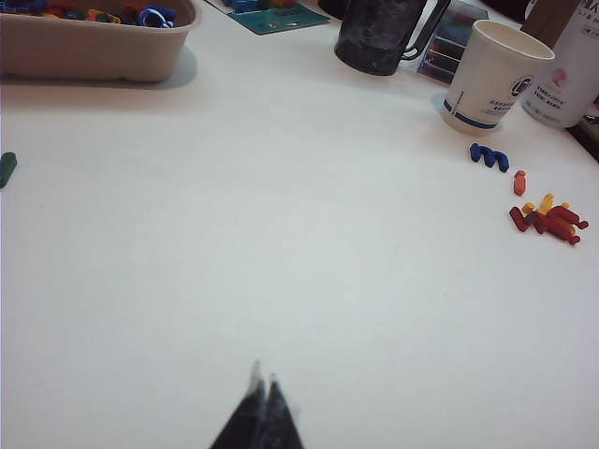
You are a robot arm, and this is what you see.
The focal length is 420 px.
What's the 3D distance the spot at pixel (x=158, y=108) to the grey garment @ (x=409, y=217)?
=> I can't tell, because I don't see any grey garment.
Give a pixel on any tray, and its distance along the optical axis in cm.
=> (x=94, y=56), 28.8 cm
